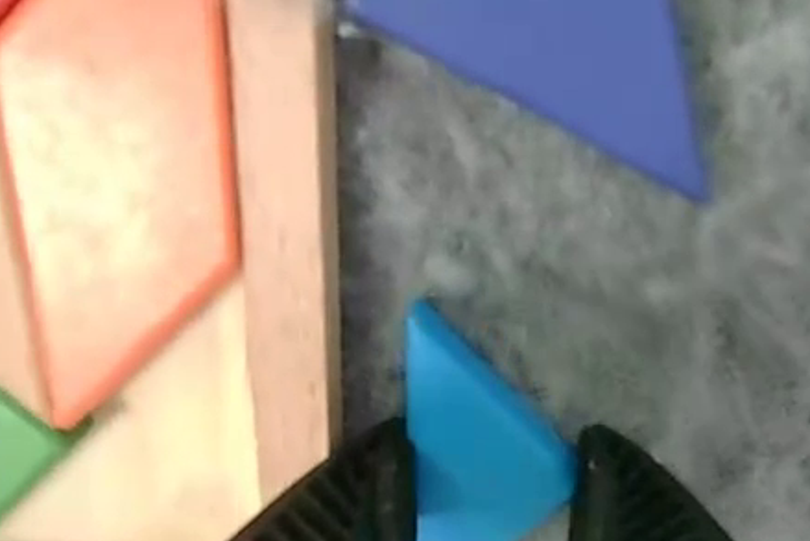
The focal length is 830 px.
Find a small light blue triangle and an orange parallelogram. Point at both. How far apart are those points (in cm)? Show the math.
Small light blue triangle: at (469, 434), depth ≈ 12.1 cm
Orange parallelogram: at (107, 156), depth ≈ 10.5 cm
Offset in the image plane ≈ 5.8 cm
Depth offset = 12.1 - 10.5 = 1.6 cm
Distance = sqrt(offset in the image plane^2 + depth offset^2) = sqrt(5.8^2 + 1.6^2) = 6.0 cm
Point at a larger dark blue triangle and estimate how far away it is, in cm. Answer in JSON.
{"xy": [532, 8], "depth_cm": 10.1}
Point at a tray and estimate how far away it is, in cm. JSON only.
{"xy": [279, 156], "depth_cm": 10.3}
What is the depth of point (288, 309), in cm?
11.0
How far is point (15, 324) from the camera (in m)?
0.115
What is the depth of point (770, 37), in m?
0.104
